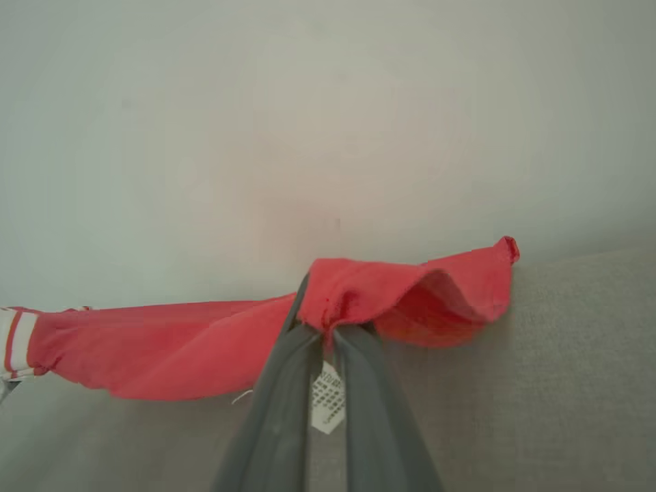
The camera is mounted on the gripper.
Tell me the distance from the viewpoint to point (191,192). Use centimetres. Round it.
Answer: That's 48 centimetres.
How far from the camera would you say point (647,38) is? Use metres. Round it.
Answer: It's 0.27 metres away.
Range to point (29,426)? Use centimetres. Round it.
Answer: 42 centimetres.
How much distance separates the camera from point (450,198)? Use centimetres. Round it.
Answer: Around 39 centimetres.
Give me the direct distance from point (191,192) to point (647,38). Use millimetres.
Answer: ~518 millimetres
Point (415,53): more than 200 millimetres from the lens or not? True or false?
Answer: True.
